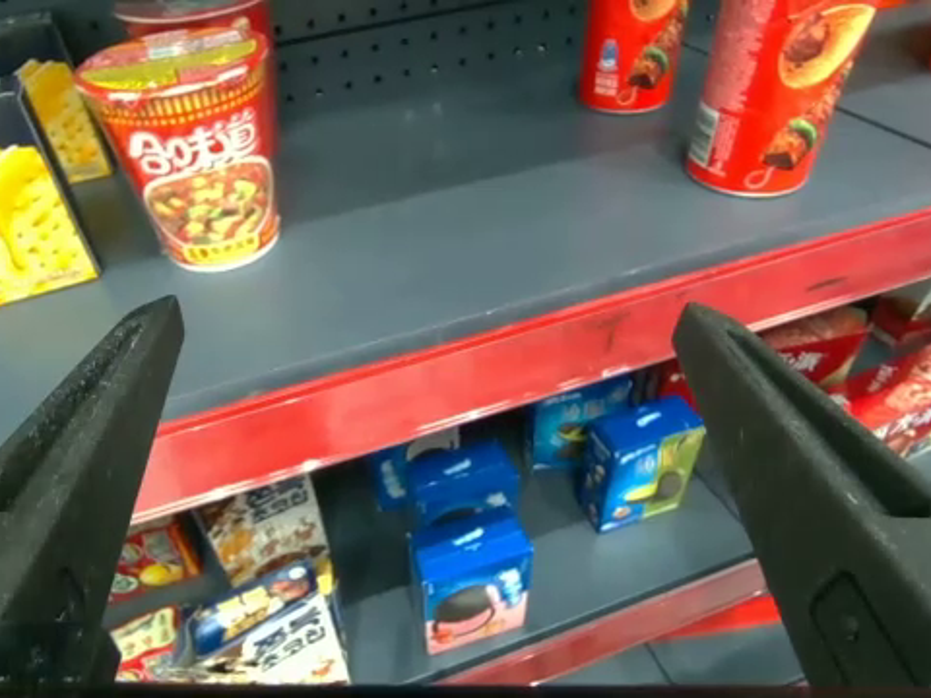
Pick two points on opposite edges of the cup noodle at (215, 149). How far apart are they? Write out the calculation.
True size ≈ 7.5 cm
Opposite edges: (121, 159), (273, 143)
Size in pixels = √((273 - 121)² + (159 - 143)²) = 153 px
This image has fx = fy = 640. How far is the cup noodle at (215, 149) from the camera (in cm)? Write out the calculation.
Depth = focal length × true size / size in pixels = 640 × 7.5 / 153 = 31.4 cm
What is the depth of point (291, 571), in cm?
49.8
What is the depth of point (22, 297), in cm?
34.4
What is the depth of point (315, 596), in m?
0.474
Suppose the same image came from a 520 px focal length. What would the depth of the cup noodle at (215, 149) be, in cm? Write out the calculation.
Depth = focal length × true size / size in pixels = 520 × 7.5 / 153 = 25.5 cm
